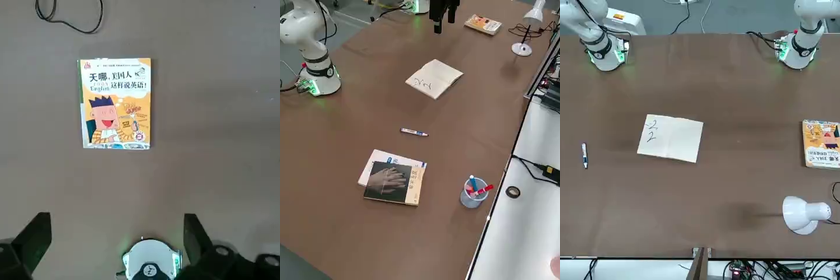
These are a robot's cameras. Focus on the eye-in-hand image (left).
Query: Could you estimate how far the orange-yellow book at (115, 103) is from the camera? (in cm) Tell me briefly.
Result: Relative to the camera, the orange-yellow book at (115, 103) sits at a depth of 58.7 cm.
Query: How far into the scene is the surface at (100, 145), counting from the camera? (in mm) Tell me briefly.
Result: The range from the camera to the surface at (100, 145) is 629 mm.
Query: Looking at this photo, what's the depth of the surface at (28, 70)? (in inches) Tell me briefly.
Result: The z-distance from the camera to the surface at (28, 70) is 23.4 in.
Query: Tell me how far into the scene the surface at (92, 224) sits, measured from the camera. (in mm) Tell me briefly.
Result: Seen from the camera, the surface at (92, 224) lies at a depth of 738 mm.
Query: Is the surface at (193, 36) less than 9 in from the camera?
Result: No
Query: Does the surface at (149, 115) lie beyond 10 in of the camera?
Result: Yes
